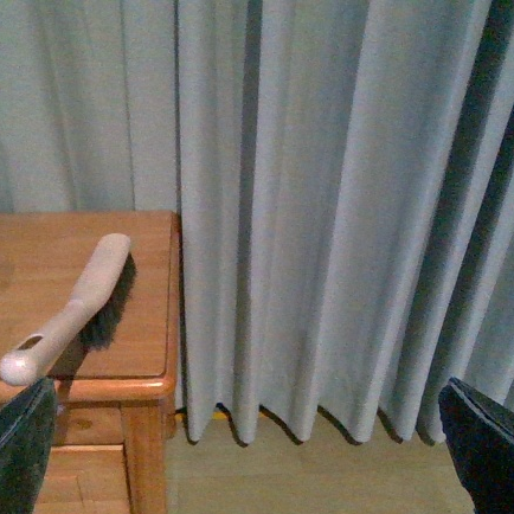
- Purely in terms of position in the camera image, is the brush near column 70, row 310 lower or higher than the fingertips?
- Higher
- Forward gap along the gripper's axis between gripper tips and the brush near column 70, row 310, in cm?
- About 25.1cm
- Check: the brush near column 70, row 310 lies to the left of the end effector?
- Yes
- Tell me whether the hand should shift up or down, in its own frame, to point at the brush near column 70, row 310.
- Down
